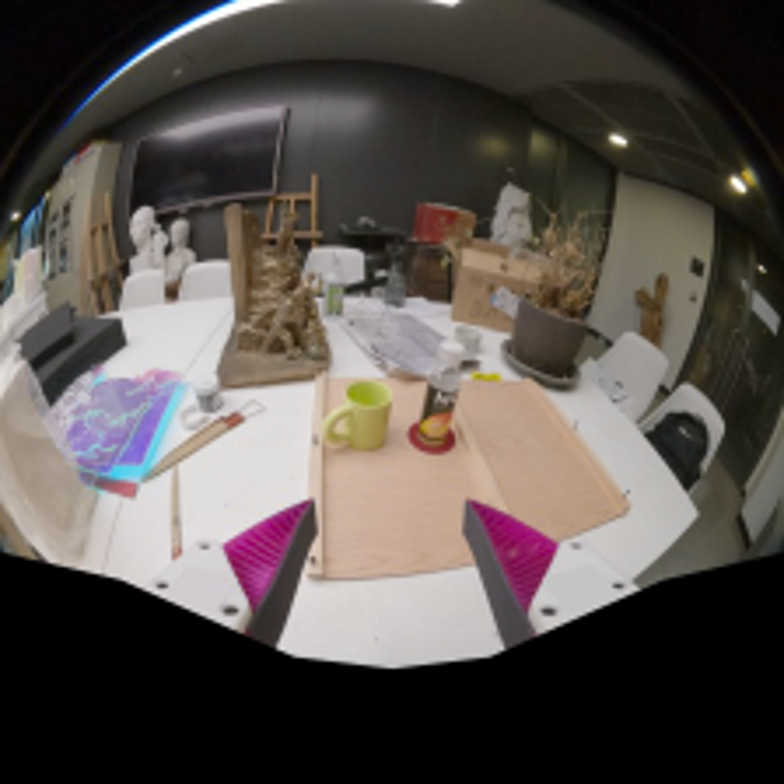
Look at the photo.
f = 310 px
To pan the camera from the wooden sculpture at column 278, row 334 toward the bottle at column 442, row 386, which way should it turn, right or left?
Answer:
right
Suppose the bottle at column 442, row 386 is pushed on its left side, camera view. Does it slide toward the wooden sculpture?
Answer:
no
